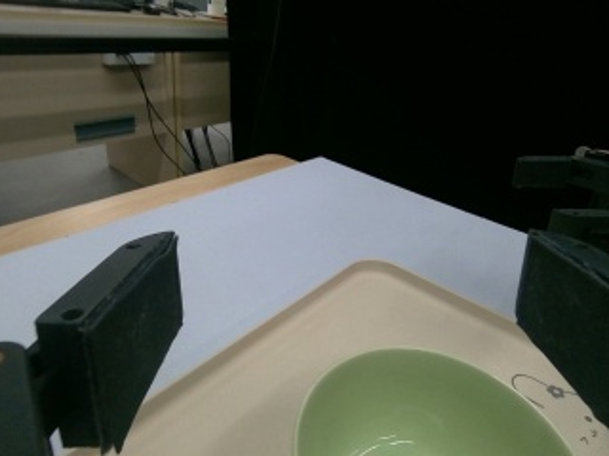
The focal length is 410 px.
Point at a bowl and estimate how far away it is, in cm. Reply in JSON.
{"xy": [429, 407], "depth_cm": 22.2}
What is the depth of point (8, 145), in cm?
115.8
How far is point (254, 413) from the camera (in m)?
0.249
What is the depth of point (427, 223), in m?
0.499
